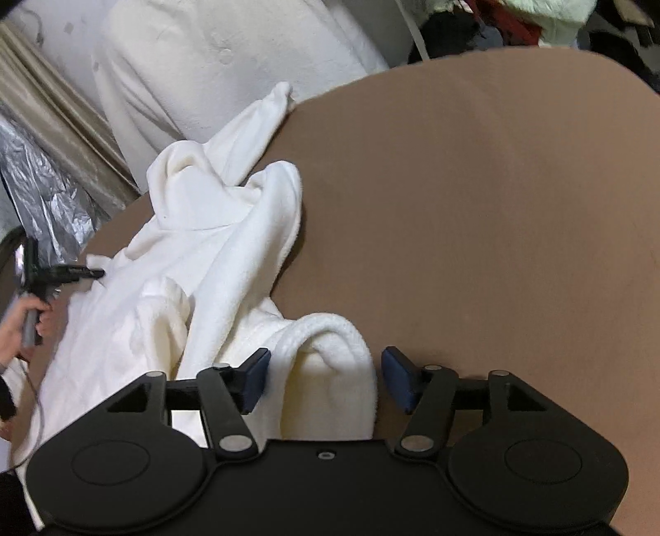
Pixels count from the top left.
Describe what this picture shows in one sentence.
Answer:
A rumpled white cloth lies on a brown surface in front of a black two-fingered gripper, with a hand holding a dark device at the left and more fabrics in the background.
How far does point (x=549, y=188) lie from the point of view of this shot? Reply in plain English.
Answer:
16.1 cm, roughly.
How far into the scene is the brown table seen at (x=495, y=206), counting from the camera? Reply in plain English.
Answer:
That's 17.6 cm.
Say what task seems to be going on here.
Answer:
Someone seems to be handling or folding a soft piece of fabric using grippers.
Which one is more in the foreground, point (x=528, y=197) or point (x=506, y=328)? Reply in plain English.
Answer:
Going with point (x=506, y=328).
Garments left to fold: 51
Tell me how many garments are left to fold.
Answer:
There are 51 garments left to fold.
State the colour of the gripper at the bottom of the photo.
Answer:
The gripper is black, with dark blue on its fingertips.
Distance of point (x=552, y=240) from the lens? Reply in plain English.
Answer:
Point (x=552, y=240) sits about 14.4 cm away.
